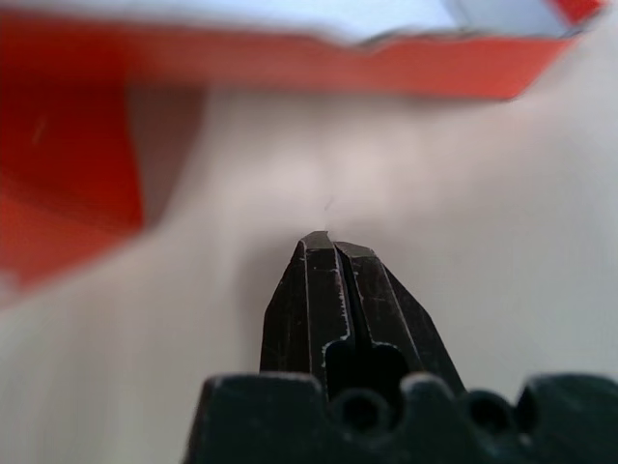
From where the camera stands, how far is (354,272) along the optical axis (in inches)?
2.92

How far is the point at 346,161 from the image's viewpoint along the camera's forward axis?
11.9 centimetres

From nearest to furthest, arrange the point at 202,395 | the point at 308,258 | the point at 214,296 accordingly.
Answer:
the point at 202,395
the point at 308,258
the point at 214,296

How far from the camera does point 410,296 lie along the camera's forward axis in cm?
7.1

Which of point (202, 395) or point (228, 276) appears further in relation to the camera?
point (228, 276)

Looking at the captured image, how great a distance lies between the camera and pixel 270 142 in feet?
0.399

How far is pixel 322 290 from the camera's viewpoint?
0.069 meters

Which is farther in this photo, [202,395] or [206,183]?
[206,183]

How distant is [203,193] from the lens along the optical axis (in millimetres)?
116

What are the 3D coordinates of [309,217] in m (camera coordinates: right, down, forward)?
(0.002, -0.003, 0.114)

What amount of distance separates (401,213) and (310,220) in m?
0.027

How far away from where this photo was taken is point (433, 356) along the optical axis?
6.1 centimetres

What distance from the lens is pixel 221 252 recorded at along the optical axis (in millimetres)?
110

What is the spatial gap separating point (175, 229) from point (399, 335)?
7.5 cm

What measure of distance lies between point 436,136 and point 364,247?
2.29 inches

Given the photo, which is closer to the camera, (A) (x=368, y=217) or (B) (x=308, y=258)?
(B) (x=308, y=258)

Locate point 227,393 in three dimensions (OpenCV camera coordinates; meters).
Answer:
(-0.010, 0.022, 0.050)

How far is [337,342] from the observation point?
60 millimetres

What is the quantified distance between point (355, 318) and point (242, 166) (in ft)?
0.227

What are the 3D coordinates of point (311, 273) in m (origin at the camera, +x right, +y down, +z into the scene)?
(0.001, 0.008, 0.073)

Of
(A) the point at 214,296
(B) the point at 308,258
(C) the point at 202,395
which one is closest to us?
(C) the point at 202,395

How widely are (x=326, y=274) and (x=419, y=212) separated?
5.3 cm

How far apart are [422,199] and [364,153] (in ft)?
0.075
